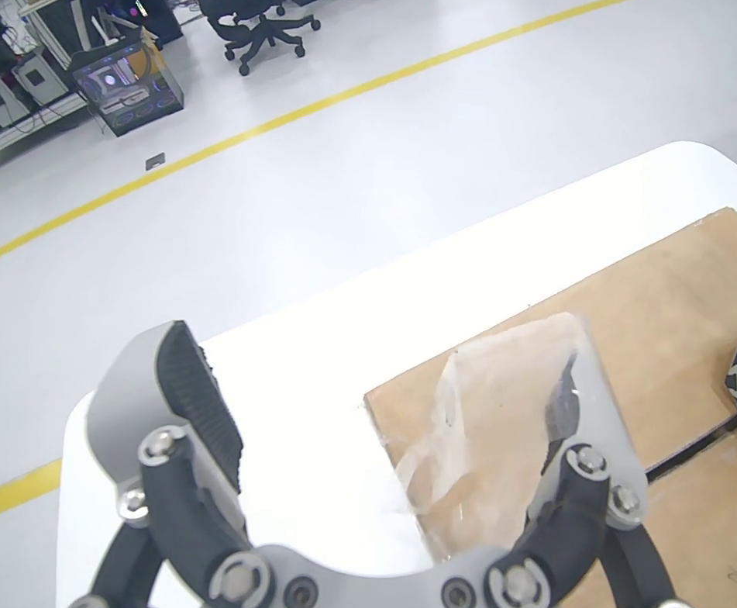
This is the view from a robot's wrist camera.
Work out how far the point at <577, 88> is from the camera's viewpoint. 5.5 ft.
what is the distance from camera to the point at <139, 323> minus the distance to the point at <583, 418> 4.4 ft.
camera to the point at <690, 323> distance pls 0.7 ft.
